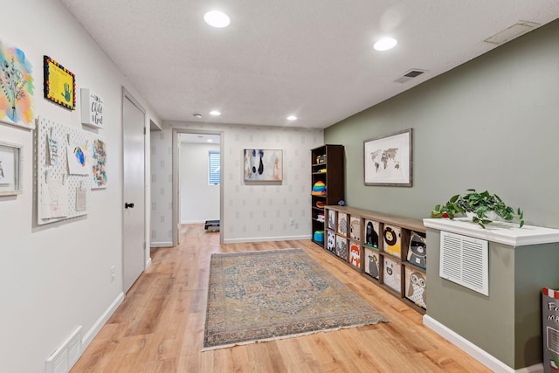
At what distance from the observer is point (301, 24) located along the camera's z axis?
183cm

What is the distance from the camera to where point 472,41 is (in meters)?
2.05

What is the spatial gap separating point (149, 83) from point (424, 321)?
143 inches

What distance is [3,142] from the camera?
1.14m

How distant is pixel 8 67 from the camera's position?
118cm

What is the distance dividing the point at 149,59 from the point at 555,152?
10.7ft

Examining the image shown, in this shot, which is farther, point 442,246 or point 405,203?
point 405,203

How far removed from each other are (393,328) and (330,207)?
2416 mm

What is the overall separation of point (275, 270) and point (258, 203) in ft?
6.29

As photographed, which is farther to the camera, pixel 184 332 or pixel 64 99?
pixel 184 332

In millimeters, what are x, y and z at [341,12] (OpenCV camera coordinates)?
(405, -1142, 1706)

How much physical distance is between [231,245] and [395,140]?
11.0 feet

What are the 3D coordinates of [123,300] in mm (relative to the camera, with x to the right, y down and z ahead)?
(-1567, 1150, 2609)

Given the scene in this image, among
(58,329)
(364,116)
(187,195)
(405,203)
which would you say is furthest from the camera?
(187,195)

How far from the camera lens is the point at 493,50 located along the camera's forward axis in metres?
2.16

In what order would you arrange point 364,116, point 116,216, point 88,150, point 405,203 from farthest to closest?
point 364,116 → point 405,203 → point 116,216 → point 88,150

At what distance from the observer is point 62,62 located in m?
1.64

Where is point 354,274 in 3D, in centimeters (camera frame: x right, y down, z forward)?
(97, 114, 337)

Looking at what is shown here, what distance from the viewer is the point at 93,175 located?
1988 millimetres

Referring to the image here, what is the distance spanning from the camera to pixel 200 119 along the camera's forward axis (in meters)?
4.67

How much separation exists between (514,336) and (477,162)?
140 cm

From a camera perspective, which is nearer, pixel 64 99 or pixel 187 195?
pixel 64 99

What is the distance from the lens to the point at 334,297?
266 centimetres
